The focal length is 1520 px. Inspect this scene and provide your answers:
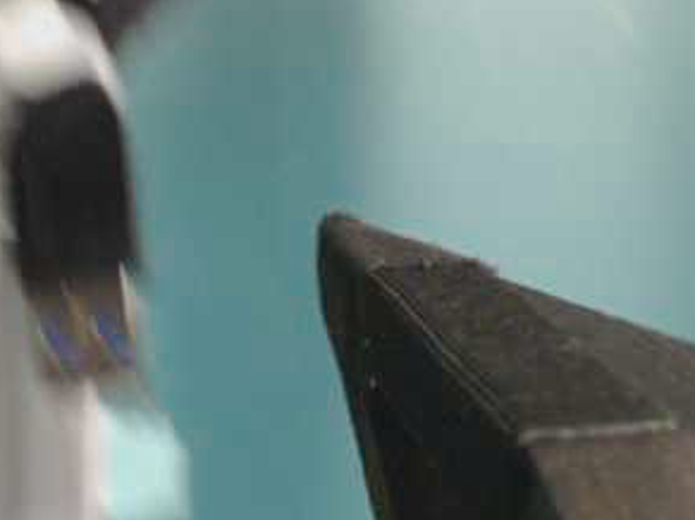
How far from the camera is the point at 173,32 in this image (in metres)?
0.233

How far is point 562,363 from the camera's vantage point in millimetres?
99

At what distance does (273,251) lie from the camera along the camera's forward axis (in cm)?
22.6

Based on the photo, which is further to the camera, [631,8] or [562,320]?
[631,8]

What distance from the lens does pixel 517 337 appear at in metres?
0.106

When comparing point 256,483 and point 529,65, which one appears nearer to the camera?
point 256,483

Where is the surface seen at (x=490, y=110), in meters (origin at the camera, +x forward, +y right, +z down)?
(0.238, 0.022, -0.023)

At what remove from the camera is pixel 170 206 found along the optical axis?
0.225m

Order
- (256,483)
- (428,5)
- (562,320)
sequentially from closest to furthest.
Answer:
(562,320), (256,483), (428,5)

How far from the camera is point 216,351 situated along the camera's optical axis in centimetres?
22.1

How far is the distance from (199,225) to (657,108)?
0.246 feet

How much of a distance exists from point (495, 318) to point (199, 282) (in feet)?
0.383

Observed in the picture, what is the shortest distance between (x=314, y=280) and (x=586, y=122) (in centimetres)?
5.1

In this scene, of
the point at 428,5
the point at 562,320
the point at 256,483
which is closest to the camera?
the point at 562,320

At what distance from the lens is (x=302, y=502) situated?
21.7cm

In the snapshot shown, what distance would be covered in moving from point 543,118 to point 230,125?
0.049 m

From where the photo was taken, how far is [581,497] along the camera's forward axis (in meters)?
0.082

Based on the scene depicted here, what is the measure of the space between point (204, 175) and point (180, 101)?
0.041ft

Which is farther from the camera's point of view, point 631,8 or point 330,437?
point 631,8

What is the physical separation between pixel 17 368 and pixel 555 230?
3.41 inches

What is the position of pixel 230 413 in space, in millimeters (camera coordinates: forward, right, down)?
(219, -17, 22)

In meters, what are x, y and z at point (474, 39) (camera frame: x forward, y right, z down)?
(0.241, 0.020, -0.035)

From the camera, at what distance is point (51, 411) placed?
19.2 cm
